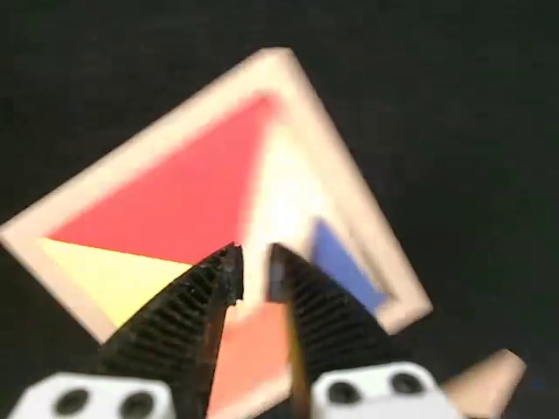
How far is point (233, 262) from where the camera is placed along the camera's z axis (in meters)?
0.119

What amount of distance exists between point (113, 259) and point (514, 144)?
0.586 feet

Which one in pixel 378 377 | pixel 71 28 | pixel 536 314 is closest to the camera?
pixel 378 377

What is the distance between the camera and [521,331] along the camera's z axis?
206 millimetres

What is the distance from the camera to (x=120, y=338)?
3.52 inches

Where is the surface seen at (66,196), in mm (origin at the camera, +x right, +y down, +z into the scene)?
(-76, -2, 147)

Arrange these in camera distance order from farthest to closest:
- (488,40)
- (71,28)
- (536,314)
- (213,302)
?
(536,314) > (488,40) > (71,28) > (213,302)

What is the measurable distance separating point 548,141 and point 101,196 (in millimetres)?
194

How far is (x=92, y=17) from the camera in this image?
0.450ft

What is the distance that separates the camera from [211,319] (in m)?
0.099

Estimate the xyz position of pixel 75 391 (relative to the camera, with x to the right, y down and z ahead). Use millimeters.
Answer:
(-37, 35, 74)

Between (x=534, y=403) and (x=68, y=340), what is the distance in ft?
0.807

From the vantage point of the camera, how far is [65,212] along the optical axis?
148 millimetres

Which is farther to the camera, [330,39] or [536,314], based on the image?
[536,314]

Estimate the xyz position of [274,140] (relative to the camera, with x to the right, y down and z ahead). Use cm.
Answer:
(0.0, -2.5, 15.7)

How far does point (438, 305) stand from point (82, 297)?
0.160 metres

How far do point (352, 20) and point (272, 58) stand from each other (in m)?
0.035

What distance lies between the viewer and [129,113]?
0.147 metres

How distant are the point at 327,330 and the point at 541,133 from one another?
0.494 ft

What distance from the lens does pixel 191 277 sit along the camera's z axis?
0.365ft

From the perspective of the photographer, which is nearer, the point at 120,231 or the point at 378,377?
the point at 378,377

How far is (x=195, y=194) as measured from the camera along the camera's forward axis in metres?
0.156

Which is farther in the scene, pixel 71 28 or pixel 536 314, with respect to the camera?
pixel 536 314
